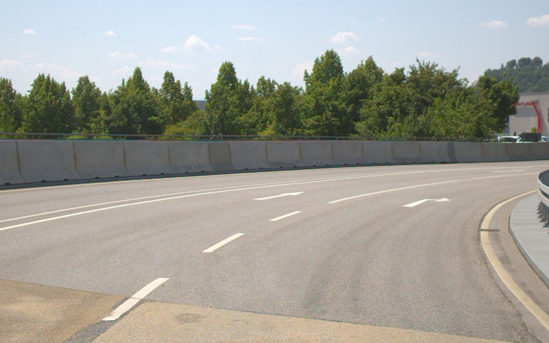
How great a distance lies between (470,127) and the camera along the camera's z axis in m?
79.6

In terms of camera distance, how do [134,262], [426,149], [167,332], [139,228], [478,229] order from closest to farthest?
[167,332]
[134,262]
[139,228]
[478,229]
[426,149]

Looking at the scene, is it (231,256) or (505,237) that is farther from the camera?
(505,237)

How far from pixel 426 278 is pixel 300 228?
6.64 metres

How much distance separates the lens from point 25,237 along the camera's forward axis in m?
17.4

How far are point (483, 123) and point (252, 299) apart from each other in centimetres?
6880

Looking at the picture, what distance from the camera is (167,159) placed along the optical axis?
39903mm

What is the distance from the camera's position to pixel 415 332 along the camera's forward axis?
997 cm

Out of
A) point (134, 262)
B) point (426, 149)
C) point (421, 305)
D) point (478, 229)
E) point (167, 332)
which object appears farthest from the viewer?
point (426, 149)

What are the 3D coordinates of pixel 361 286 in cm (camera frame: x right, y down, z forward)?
(93, 123, 1299)

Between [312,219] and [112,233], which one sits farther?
[312,219]

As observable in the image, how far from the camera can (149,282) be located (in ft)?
41.8

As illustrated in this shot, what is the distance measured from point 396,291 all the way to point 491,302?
1.12 metres

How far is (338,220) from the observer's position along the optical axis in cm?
2254

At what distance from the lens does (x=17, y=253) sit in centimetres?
1519

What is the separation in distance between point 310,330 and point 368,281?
3.57 metres

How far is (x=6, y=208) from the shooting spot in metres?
22.7

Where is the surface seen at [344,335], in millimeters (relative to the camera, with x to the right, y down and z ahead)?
(562, 1313, 9738)

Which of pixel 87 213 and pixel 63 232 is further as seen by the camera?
pixel 87 213

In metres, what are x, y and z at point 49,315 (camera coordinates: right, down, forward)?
(-1.94, 1.23, 10.36)

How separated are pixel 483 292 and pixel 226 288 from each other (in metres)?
2.70

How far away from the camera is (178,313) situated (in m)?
10.7

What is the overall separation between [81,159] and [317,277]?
69.2 ft
